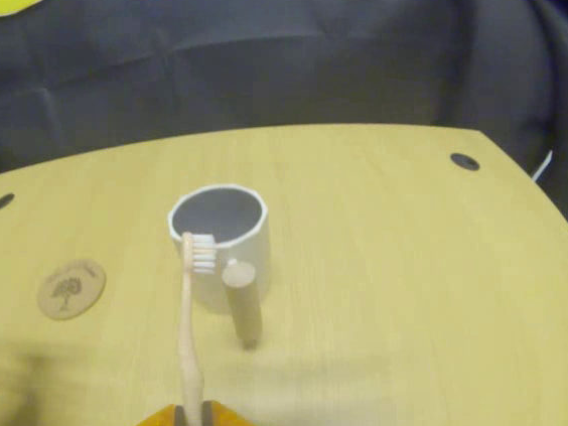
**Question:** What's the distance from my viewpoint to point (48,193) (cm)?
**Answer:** 47.5cm

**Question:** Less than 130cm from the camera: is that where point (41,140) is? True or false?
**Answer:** true

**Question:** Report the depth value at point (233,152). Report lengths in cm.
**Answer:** 54.3cm

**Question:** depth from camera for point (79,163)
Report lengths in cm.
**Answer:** 56.6cm

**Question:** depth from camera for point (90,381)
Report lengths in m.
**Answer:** 0.212m

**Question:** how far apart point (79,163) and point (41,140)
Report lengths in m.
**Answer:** 0.182m

